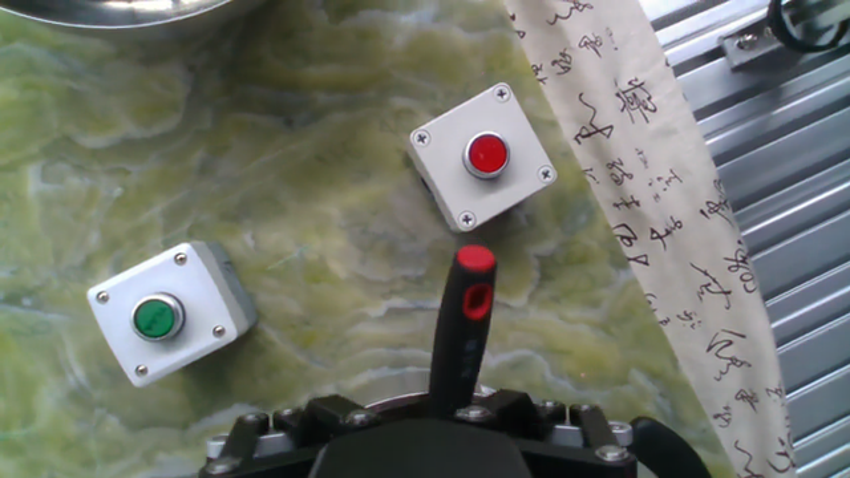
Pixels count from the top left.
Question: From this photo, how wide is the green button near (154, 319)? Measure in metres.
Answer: 0.024 m.

